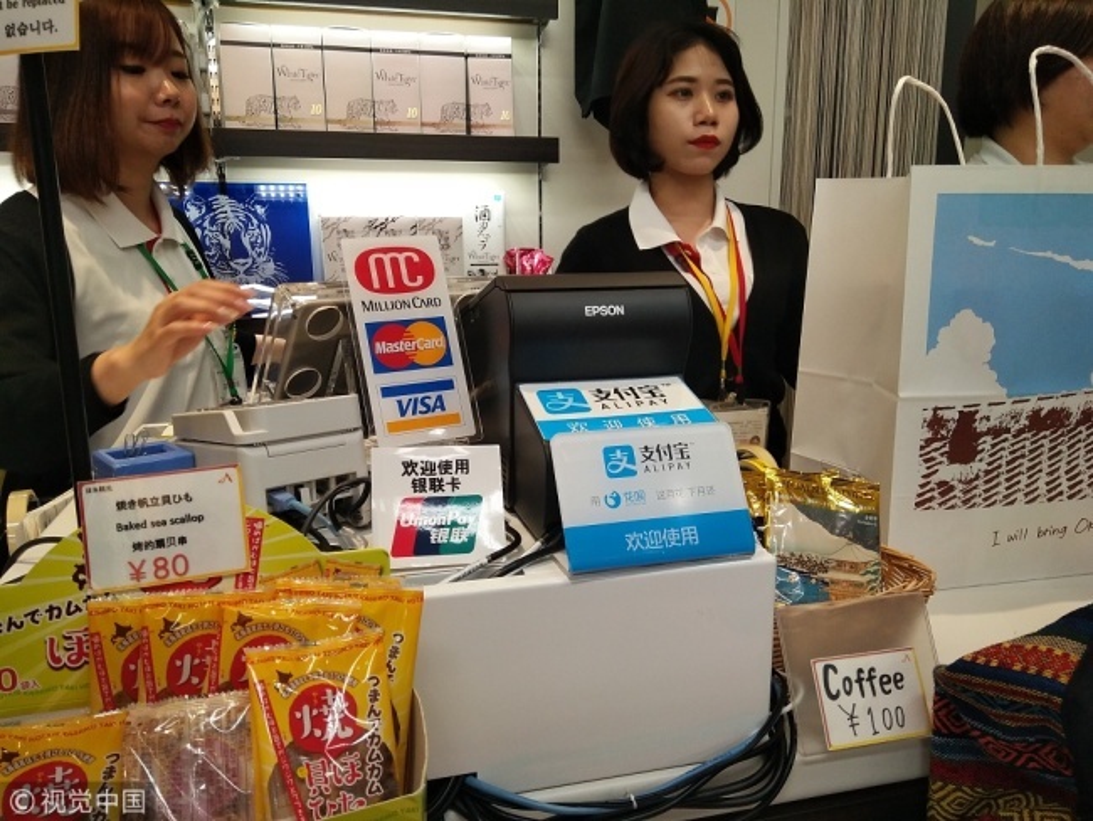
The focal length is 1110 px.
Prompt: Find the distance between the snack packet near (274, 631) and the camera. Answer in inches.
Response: About 29.1 in

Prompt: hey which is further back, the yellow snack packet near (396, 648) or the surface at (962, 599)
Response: The surface at (962, 599)

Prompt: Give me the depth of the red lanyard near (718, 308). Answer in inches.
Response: About 71.0 in

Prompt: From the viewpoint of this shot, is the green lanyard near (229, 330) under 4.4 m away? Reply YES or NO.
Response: YES

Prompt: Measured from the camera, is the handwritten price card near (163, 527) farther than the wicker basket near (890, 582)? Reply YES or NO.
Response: NO

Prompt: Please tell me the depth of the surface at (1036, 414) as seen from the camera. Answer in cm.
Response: About 113.0 cm

